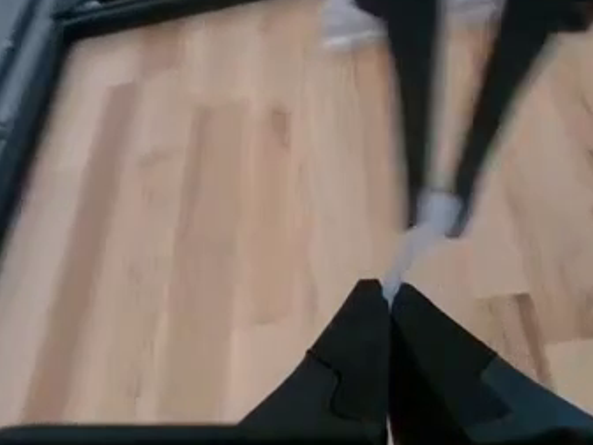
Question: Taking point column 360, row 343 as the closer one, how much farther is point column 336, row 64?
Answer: 37.8 cm

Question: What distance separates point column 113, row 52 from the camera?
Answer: 54.4 cm

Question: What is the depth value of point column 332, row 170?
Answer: 39.8 cm

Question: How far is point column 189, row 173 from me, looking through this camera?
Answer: 43.2 cm

